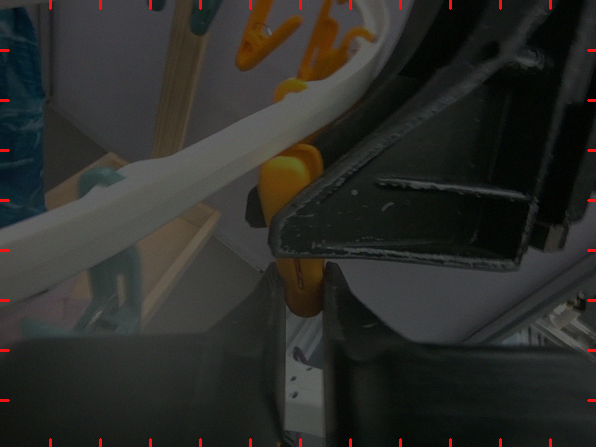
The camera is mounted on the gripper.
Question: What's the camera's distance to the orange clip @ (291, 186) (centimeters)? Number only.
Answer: 10.7

